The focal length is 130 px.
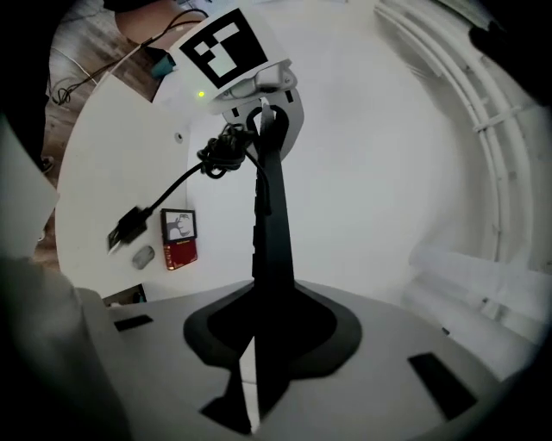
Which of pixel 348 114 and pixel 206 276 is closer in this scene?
pixel 348 114

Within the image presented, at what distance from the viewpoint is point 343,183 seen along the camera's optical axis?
1.910ft

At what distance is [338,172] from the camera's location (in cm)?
58.3

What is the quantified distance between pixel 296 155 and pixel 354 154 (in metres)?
0.304

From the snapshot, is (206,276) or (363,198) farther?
(206,276)

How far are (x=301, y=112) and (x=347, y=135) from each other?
63.2 cm

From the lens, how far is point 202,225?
2.272 feet

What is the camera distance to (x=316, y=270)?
617 mm

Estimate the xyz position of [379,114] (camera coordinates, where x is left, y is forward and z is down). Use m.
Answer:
(-0.611, 0.526, -0.620)

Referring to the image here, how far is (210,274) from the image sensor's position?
27.56 inches

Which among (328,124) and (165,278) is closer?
(165,278)

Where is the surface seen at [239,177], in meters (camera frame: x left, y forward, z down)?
(0.194, 0.650, -0.216)

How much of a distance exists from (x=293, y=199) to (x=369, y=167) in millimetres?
433

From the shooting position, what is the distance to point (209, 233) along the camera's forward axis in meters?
0.688

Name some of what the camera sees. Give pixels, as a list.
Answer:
- keyboard (272, 214)

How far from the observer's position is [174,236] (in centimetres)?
53.6

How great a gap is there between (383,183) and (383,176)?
0.123 feet

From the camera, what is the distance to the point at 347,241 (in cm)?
59.1
